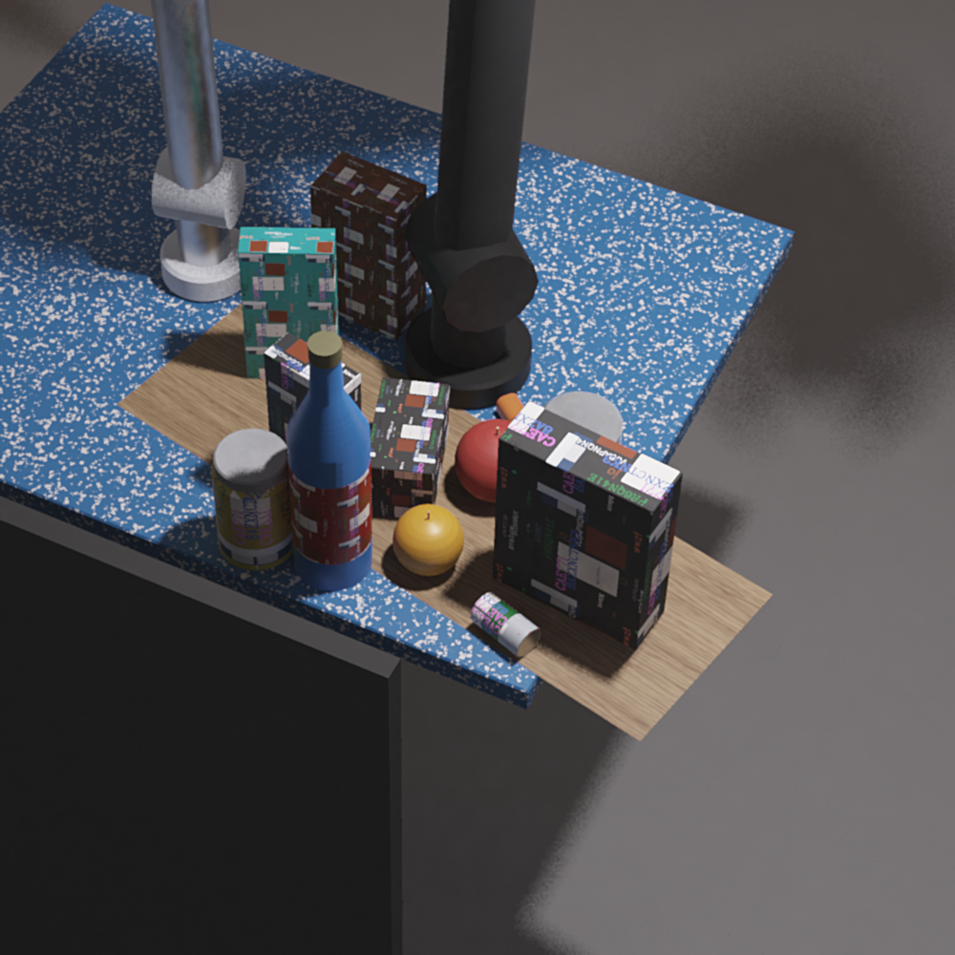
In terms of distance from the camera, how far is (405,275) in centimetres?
240.8

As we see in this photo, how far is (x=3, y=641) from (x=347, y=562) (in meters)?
0.403

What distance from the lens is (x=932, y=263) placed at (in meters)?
3.660

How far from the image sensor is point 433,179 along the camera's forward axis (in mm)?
2627

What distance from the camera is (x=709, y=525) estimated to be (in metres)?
3.298

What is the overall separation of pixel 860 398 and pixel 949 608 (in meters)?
0.401

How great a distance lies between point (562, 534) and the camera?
2142 mm

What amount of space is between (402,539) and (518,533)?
116 millimetres

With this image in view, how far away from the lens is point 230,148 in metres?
2.654

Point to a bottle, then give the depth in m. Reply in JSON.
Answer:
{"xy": [329, 476], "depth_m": 2.111}

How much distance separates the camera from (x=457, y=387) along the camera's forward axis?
2372mm

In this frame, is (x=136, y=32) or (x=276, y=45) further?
(x=276, y=45)

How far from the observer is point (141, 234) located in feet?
8.392

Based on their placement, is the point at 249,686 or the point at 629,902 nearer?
the point at 249,686

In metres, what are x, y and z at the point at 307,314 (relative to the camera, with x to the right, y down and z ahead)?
(-0.171, -0.164, 2.347)

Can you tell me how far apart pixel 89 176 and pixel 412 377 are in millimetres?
484

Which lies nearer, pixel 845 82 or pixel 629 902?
pixel 629 902

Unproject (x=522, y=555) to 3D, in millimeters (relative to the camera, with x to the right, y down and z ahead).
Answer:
(43, 73, 2198)
